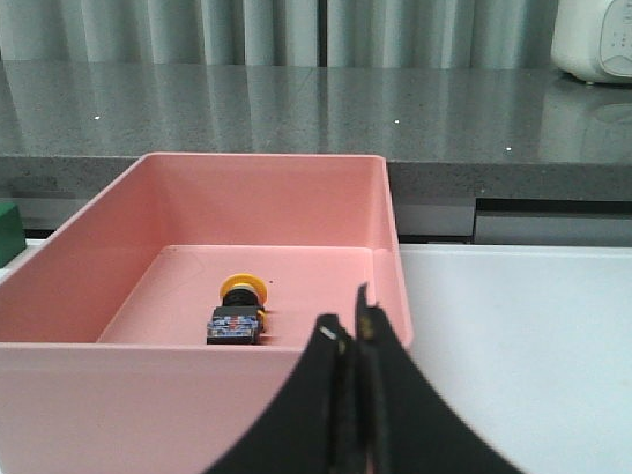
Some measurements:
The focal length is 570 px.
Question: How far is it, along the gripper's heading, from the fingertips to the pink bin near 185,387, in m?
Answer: The pink bin near 185,387 lies ahead of the gripper tips, along the gripper axis, by 0.14 m.

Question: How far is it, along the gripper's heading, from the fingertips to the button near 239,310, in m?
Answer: The button near 239,310 lies ahead of the gripper tips, along the gripper axis, by 0.27 m.

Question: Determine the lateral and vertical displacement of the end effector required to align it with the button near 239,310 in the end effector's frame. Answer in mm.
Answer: The alignment correction needed for the button near 239,310 in gripper coordinates is 82 mm left and 158 mm down.

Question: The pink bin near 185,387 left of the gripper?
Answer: yes

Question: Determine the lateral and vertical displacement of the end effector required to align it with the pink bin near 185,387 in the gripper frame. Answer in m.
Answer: The in-plane displacement from the gripper axis to the pink bin near 185,387 amounts to 0.08 m left and 0.12 m down.

